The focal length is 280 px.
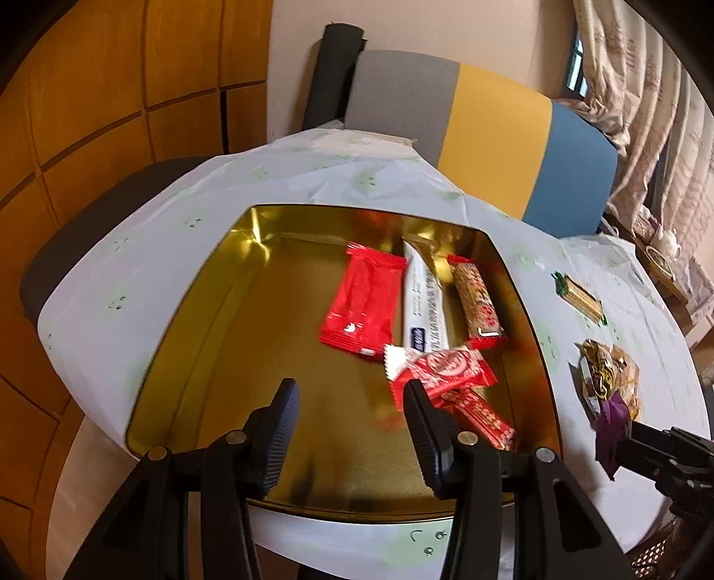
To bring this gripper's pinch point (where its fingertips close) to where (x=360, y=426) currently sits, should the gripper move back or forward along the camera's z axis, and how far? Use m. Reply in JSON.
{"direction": "forward", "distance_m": 0.054}

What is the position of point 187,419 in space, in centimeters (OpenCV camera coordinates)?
(-12.3, 8.1, 16.9)

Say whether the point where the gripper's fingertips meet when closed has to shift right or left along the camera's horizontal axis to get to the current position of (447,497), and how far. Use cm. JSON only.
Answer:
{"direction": "right", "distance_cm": 2.9}

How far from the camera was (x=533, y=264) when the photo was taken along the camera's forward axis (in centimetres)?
34.2

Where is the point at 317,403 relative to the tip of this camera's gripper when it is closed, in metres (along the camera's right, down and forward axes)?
(-0.024, 0.033, 0.062)

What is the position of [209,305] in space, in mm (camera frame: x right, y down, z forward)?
(-124, -5, 221)

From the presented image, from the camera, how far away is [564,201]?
747 millimetres

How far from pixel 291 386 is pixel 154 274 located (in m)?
0.272

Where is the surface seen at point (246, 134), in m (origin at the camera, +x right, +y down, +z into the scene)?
(-0.485, -0.832, 1.029)

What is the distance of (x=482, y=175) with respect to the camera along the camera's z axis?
2.686 ft

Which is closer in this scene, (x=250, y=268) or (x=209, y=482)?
(x=209, y=482)

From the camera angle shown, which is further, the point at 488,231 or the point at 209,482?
the point at 488,231

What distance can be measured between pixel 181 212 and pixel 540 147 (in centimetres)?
108.9

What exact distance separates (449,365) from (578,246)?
0.950 meters

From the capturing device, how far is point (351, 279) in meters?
0.250

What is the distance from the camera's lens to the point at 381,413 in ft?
0.628

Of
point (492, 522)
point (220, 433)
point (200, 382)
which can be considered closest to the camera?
point (492, 522)

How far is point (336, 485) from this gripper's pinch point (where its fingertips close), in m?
0.084

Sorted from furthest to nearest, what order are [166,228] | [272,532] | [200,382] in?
[166,228] > [200,382] > [272,532]

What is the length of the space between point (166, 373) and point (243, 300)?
0.111 m

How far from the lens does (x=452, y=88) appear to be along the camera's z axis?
0.664 metres

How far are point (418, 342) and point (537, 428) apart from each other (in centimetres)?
12.2

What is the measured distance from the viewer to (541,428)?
149 mm

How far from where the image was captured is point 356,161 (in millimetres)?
464

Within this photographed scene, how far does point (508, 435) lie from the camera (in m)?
0.162

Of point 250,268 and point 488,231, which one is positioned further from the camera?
point 488,231

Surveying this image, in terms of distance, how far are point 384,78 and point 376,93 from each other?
7.0 centimetres
